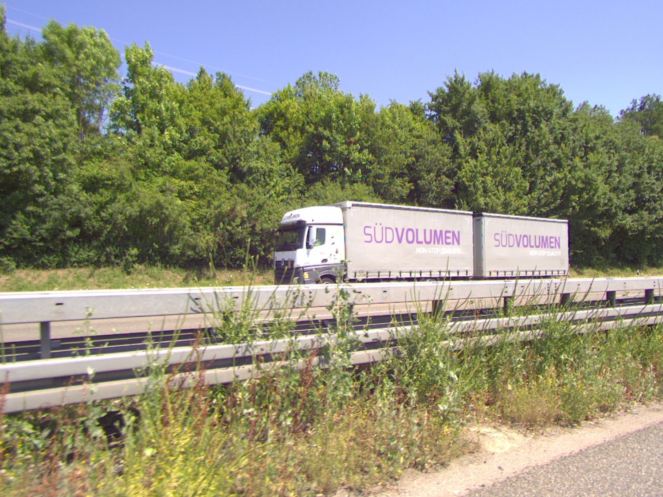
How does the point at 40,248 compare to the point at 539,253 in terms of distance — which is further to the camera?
the point at 539,253

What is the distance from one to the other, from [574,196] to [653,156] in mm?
15751

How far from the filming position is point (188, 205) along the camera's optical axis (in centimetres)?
2610

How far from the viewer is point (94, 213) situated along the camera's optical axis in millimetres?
22746

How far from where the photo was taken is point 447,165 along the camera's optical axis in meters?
39.0

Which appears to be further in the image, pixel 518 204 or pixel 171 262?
pixel 518 204

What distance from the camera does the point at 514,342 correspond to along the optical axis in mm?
4463

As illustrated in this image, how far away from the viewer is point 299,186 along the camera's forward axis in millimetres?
32883

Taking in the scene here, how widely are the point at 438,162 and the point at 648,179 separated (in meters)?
30.2

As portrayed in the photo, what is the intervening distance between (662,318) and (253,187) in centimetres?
2402

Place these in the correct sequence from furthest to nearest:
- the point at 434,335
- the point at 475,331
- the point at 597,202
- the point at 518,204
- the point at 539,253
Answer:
the point at 597,202 > the point at 518,204 > the point at 539,253 > the point at 475,331 > the point at 434,335

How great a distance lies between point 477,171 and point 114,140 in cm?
2767

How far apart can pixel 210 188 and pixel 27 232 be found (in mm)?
10401

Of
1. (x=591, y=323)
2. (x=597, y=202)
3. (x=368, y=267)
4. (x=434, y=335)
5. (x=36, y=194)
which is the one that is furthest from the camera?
(x=597, y=202)

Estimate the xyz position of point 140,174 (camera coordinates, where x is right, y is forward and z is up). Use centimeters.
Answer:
(-1174, 2643, 438)

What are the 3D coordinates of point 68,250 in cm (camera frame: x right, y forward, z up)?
(-1379, 2242, -10)

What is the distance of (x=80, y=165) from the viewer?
84.2 ft

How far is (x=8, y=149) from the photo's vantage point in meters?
19.5

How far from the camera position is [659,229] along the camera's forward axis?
55989 mm

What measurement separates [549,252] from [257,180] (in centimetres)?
1935

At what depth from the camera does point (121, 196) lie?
23580 mm

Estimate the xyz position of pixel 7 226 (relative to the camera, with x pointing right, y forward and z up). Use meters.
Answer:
(-15.65, 20.61, 1.01)

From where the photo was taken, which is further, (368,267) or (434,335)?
(368,267)
